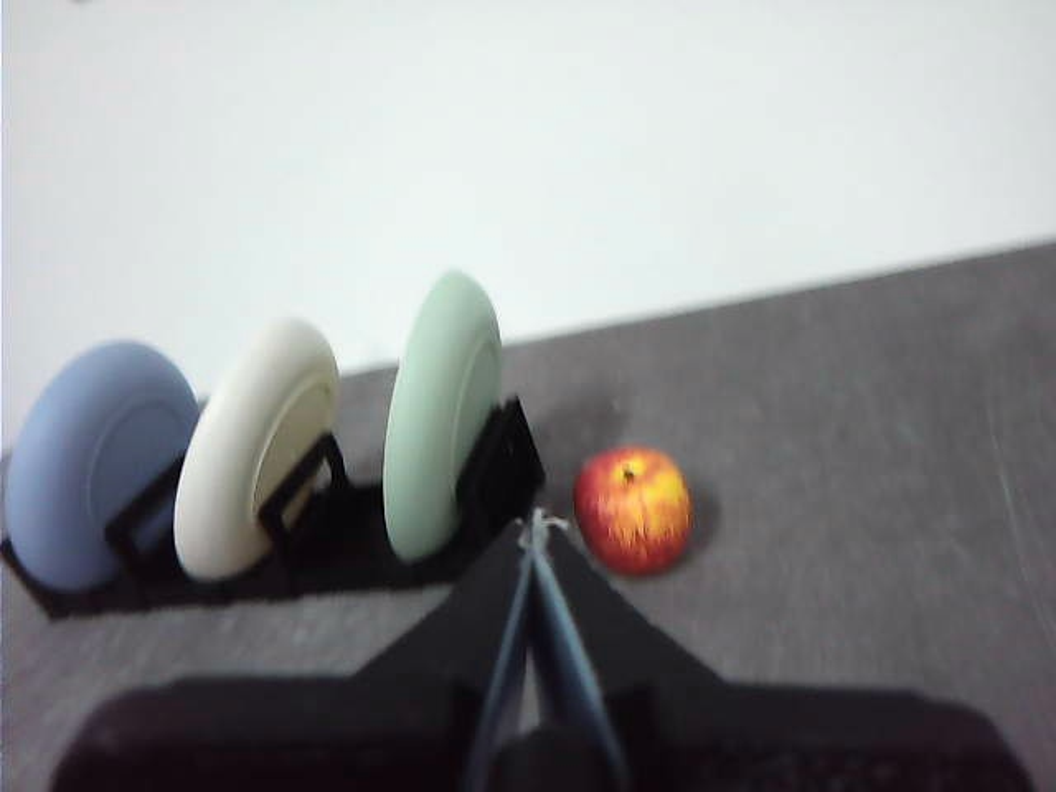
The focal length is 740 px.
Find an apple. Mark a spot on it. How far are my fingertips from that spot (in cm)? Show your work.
Where the fingertips would meet: at (540, 537), depth ≈ 13.4 cm
Apple: at (632, 510), depth ≈ 42.5 cm
Ahead = object depth − fingertip depth = 42.5 − 13.4 = 29.1 cm
Right of the fingertips ≈ 5.2 cm
Down from the fingertips ≈ 4.1 cm
Distance = √(ahead² + right² + down²) = √(29.1² + 5.2² + 4.1²) = 29.8 cm
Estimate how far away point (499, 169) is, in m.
0.751
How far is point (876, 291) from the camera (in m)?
0.698
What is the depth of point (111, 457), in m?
0.536
